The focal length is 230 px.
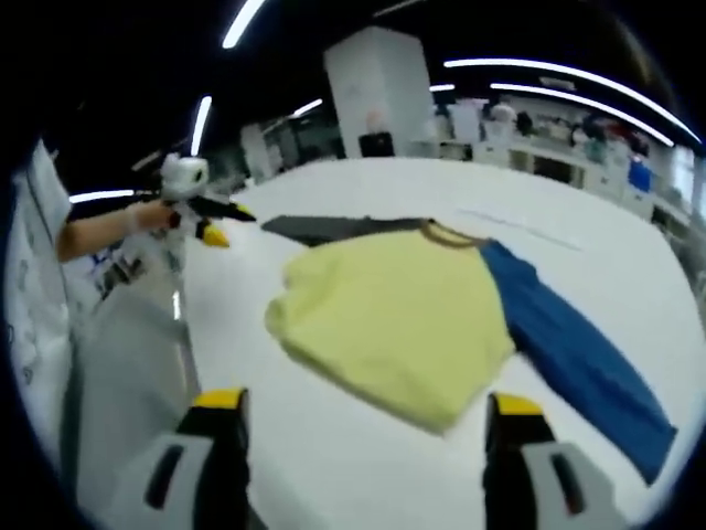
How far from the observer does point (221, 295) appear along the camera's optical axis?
0.380 meters

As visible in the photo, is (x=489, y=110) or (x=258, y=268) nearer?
(x=258, y=268)

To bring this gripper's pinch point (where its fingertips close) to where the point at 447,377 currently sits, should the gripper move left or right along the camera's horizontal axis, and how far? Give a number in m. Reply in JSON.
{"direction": "right", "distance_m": 0.064}

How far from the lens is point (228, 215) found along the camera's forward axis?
0.350 metres

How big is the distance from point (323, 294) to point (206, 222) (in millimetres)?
223

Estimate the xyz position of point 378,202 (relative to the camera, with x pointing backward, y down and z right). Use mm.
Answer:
(-591, -218, 42)

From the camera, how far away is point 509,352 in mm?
191

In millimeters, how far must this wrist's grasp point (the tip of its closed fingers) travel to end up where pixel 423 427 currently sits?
82

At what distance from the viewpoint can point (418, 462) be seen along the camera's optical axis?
0.139 metres

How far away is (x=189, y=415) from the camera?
6.5cm

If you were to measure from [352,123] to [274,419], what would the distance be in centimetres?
333.2

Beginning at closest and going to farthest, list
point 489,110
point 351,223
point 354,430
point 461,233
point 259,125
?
point 354,430 → point 461,233 → point 351,223 → point 489,110 → point 259,125

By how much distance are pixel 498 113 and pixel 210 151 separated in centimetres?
604.3

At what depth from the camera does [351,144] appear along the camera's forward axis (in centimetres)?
281.8

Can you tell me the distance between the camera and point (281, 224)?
594 millimetres

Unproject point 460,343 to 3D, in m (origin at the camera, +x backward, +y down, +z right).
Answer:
(-0.211, 0.059, 0.097)

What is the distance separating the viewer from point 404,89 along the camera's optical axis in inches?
84.39

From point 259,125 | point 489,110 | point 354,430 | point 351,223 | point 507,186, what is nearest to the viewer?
point 354,430

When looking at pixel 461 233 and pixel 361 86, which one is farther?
pixel 361 86

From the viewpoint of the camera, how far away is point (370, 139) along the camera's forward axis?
2.376 meters

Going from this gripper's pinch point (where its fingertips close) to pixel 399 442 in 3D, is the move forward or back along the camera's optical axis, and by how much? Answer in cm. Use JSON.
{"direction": "forward", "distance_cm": 2.8}

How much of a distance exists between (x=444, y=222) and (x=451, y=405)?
37.0 centimetres

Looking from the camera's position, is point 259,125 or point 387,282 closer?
point 387,282

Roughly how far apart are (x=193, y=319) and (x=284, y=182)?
1.120 m

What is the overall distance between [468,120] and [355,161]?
4.940 feet

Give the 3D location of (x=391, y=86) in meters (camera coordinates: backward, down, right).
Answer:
(-2.019, -2.378, 0.336)

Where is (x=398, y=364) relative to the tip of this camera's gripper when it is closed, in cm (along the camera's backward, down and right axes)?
(-7.9, 2.0, 2.2)
